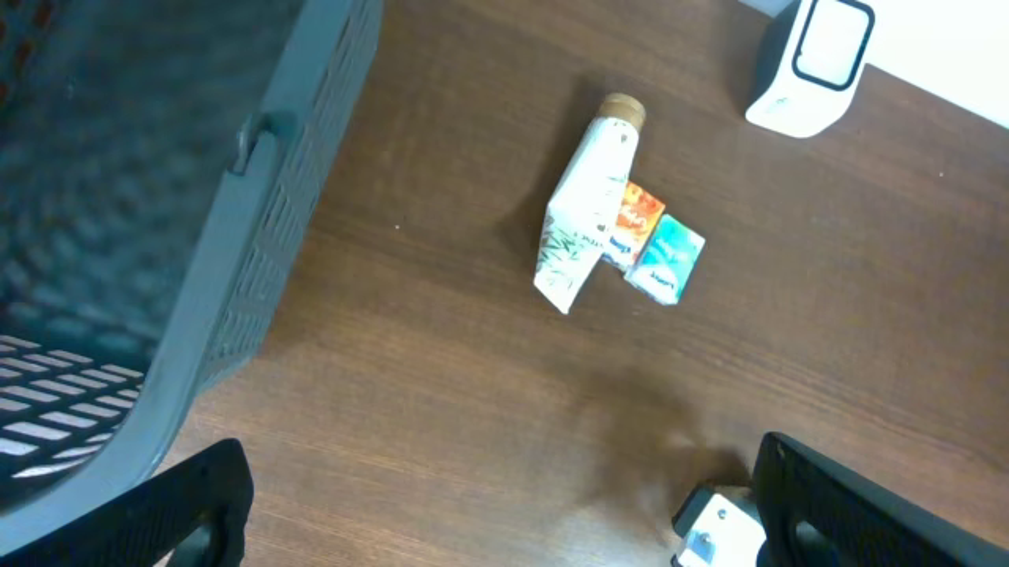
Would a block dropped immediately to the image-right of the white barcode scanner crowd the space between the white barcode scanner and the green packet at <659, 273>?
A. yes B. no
B.
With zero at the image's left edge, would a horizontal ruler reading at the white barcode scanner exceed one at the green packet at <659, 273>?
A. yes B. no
A.
